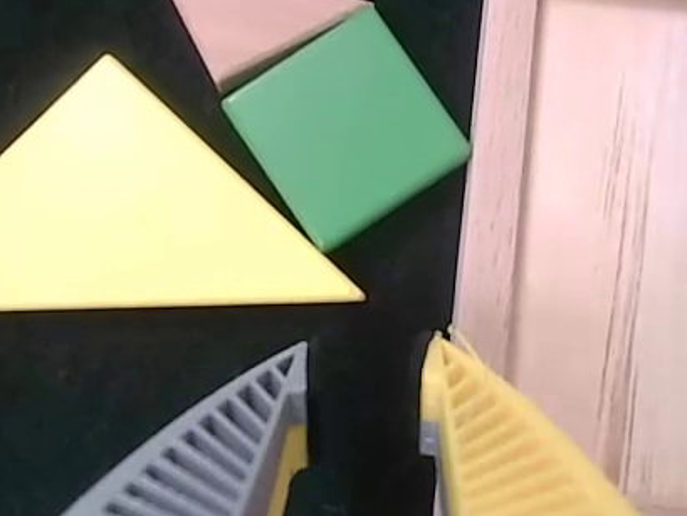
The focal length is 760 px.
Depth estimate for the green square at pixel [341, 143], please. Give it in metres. 0.154 metres
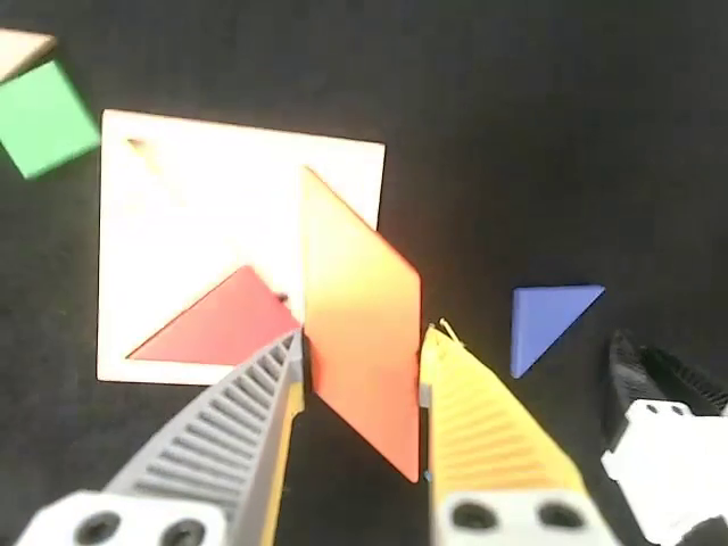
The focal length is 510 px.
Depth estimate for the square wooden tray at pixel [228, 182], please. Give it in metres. 0.245 metres
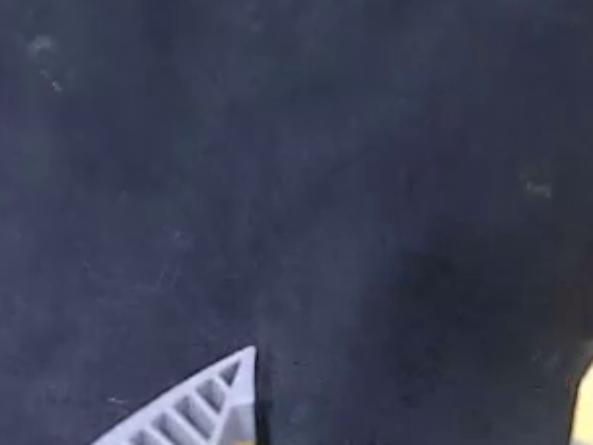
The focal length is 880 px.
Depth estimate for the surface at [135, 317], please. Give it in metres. 0.171 metres
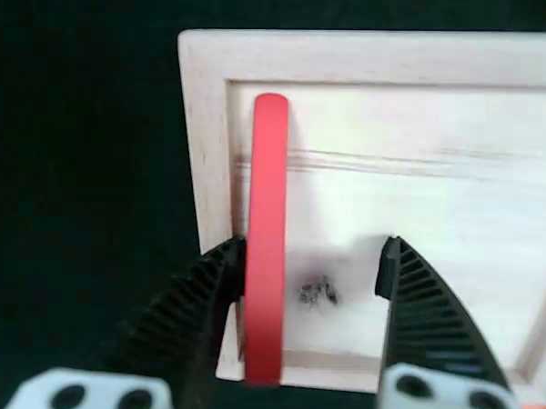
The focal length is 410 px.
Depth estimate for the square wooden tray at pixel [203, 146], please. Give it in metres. 0.107 metres
